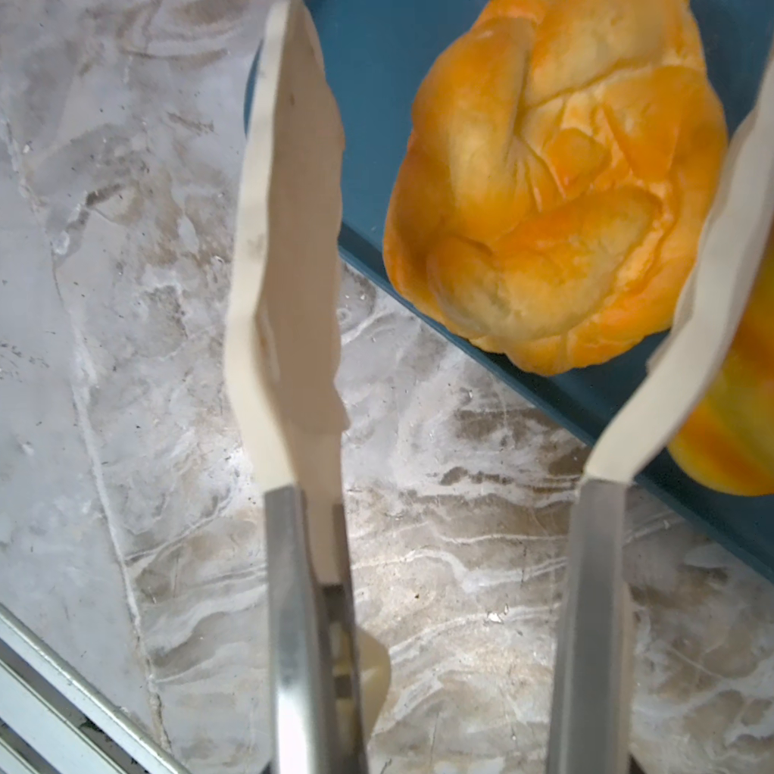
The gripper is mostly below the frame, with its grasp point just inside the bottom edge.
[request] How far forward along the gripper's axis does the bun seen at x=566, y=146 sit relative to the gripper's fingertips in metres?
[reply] 0.073
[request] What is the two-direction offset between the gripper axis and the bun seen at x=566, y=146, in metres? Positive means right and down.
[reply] (0.025, -0.094)
